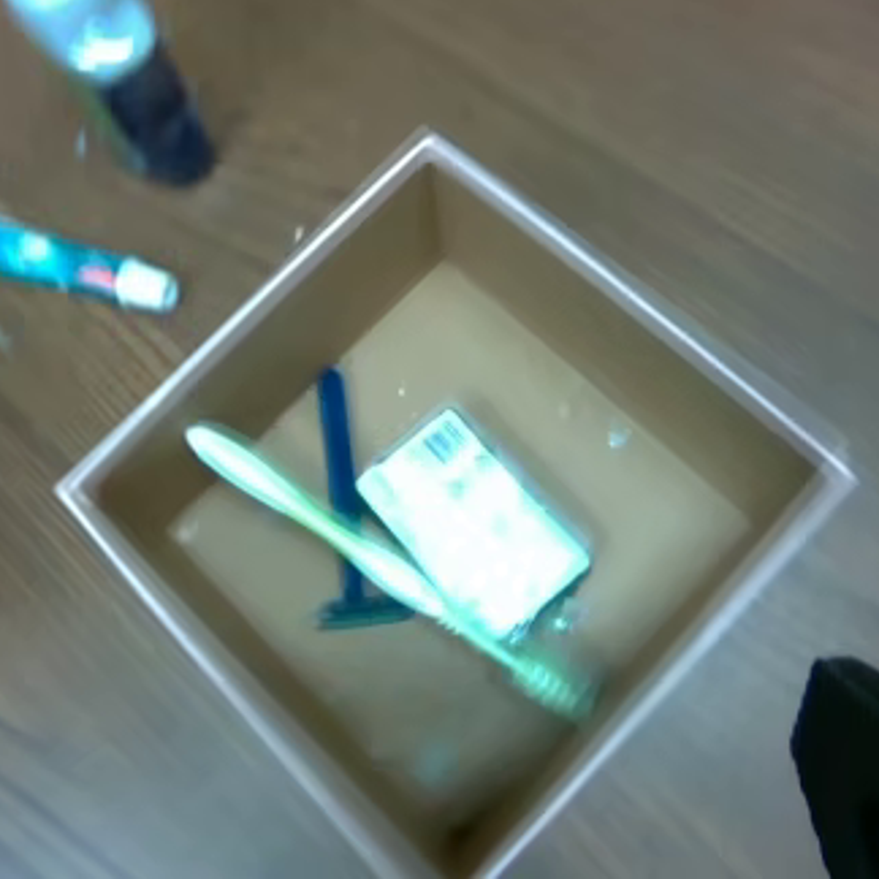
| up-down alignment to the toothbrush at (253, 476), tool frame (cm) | 10.2 down |
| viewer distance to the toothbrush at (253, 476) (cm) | 34.1 |
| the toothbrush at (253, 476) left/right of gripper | left |
